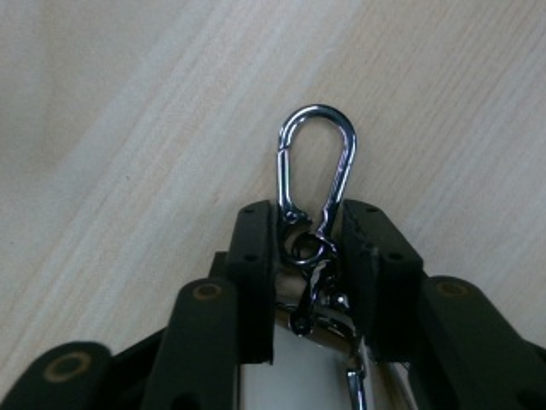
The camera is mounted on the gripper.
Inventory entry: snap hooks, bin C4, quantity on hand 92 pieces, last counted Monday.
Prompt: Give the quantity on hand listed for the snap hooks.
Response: There are 92 pieces of snap hooks on hand.

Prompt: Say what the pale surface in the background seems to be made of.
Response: It seems to be made of light wood or a wood-grain laminate.

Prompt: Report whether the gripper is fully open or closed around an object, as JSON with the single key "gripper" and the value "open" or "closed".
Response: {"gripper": "closed"}

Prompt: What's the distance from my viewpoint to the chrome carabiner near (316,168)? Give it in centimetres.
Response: 10.9 cm

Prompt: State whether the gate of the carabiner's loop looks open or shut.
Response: The gate of the carabiner's loop looks shut.

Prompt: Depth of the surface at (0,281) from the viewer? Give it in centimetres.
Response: 11.6 cm

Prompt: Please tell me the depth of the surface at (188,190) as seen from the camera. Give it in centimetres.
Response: 11.1 cm

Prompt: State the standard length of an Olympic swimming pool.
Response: 50 metres

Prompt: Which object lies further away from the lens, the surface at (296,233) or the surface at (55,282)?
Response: the surface at (55,282)

